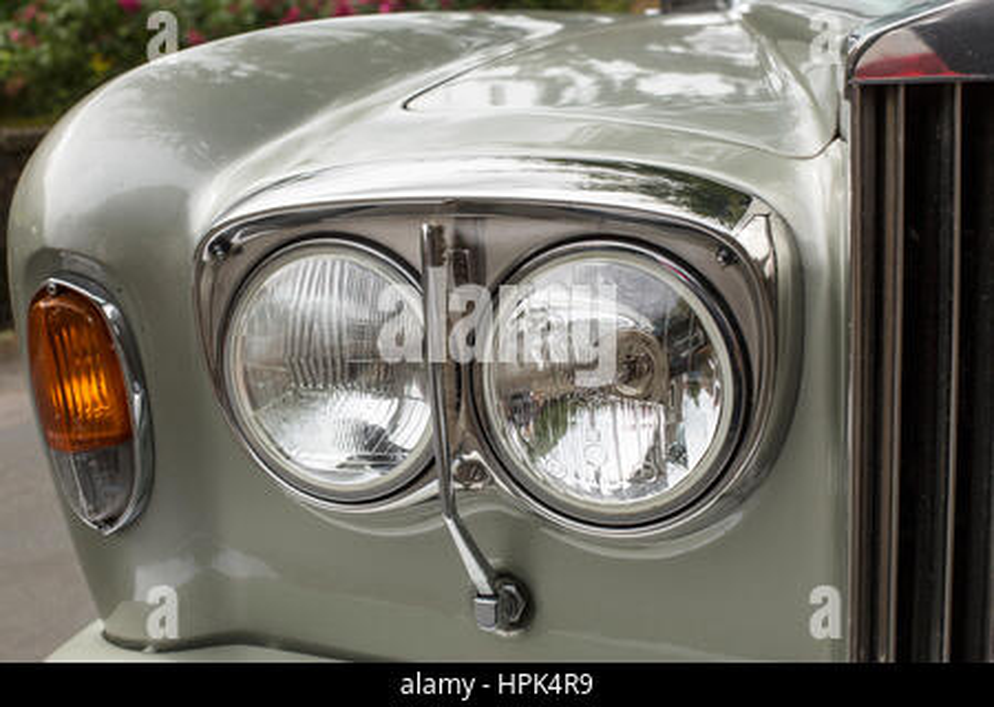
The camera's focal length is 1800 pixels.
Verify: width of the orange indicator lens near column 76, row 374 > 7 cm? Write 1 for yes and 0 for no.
0

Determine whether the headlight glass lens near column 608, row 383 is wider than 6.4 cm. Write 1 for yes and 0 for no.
1

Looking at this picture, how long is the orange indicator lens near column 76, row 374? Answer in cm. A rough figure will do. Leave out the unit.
10

